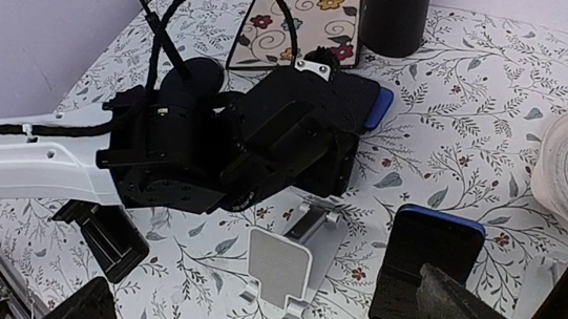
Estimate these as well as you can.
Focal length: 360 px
**closest to fingertips? the small white stand at (289,264) / the white roll
A. the small white stand
B. the white roll**
A.

**How far forward until the jaws are level with the phone at (443,240)?
A. 0.102 m
B. 0.168 m**
A.

**By how much, and which way, is the phone at (443,240) off to the side of the gripper?
A. right: 0.131 m
B. left: 0.131 m**
A.

